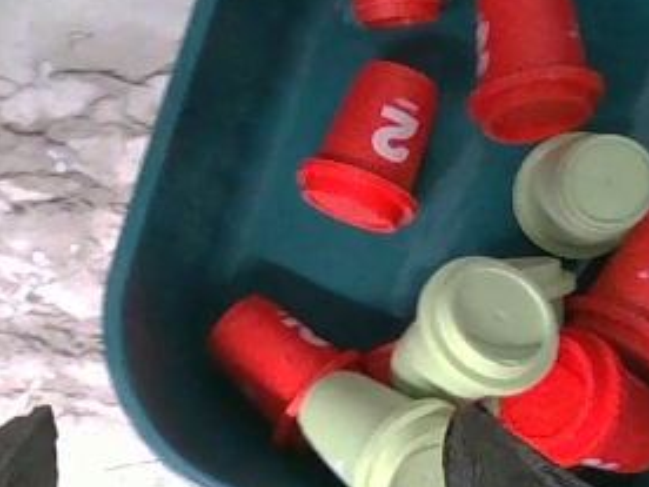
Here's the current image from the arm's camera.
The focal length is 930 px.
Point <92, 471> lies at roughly 31cm from the camera.
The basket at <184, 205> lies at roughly 26cm from the camera.
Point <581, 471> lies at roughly 26cm from the camera.
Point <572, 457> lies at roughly 24cm from the camera.
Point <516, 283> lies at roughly 24cm from the camera.
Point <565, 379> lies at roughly 24cm from the camera.
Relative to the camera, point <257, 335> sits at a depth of 27cm.
